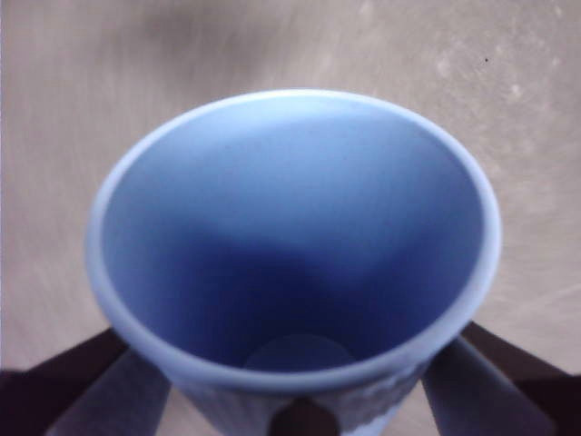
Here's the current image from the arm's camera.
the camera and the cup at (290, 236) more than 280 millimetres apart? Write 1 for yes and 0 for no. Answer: 0
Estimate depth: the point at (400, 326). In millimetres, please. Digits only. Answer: 113
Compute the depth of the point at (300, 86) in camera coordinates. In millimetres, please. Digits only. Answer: 245
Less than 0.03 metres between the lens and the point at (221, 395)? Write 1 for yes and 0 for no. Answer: 0
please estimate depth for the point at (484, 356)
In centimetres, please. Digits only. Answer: 8.8
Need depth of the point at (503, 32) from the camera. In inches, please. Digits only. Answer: 14.4
